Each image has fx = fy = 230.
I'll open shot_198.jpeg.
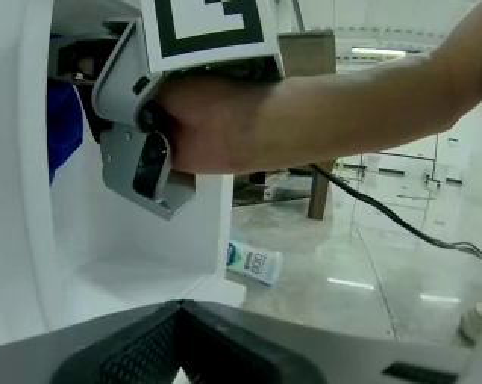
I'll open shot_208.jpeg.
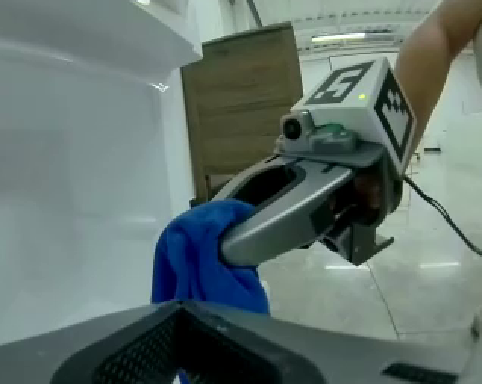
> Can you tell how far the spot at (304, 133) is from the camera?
Somewhere near 0.194 m.
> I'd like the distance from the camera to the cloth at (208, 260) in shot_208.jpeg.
0.127 m from the camera.
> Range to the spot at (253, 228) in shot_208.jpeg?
Estimated at 0.136 m.
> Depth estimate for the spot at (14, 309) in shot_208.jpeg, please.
Somewhere near 0.166 m.
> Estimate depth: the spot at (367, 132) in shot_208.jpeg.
0.155 m.
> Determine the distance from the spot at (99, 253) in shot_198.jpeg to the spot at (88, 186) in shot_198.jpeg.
Close to 0.110 m.
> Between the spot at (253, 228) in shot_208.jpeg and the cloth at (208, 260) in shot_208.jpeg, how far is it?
I'd say 0.032 m.
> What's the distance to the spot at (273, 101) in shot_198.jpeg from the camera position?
The spot at (273, 101) in shot_198.jpeg sits about 0.129 m away.
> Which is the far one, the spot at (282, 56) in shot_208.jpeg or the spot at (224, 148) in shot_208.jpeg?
Looks like the spot at (224, 148) in shot_208.jpeg.
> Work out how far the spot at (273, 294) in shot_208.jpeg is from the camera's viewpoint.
Approximately 0.475 m.
